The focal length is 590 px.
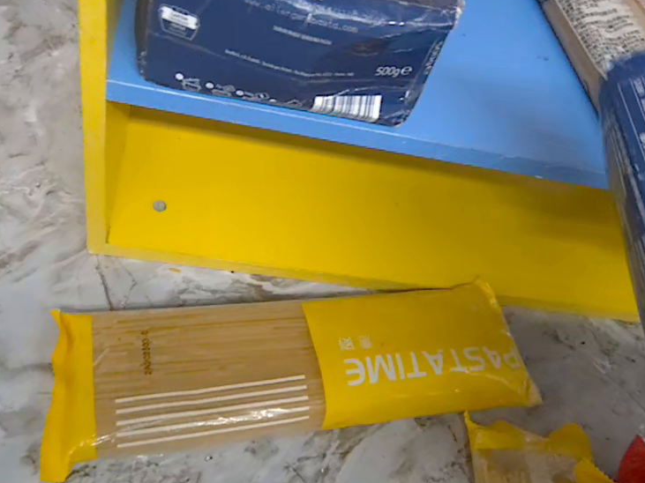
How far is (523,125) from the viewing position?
0.36 meters

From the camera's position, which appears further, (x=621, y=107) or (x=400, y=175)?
(x=400, y=175)

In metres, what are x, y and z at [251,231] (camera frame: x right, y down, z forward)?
(-0.053, -0.006, 0.424)

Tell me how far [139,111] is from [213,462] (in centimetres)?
25.3

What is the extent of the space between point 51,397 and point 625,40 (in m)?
0.40

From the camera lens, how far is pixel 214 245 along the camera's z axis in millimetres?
409

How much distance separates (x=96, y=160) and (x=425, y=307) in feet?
0.76

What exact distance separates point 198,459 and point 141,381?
2.18 inches

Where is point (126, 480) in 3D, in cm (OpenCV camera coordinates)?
(-10.9, 12.3, 32.1)

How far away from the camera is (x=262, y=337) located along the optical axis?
36.3 centimetres

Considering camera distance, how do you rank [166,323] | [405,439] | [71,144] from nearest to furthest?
1. [166,323]
2. [405,439]
3. [71,144]

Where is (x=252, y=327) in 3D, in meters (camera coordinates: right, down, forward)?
(-0.044, 0.050, 0.366)

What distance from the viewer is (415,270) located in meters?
0.45

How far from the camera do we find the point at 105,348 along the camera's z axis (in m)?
0.33

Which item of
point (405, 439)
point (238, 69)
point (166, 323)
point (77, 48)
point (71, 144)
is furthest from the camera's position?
point (77, 48)

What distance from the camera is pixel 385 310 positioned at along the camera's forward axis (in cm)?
40.0

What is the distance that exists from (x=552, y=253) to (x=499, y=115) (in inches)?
7.28

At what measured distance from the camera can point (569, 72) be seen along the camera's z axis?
405 mm

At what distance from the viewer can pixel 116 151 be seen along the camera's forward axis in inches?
14.86

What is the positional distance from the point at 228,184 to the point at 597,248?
0.32 m

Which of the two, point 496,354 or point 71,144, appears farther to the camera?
point 71,144

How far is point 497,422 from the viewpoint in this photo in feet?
1.33

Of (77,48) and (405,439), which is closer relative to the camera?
(405,439)
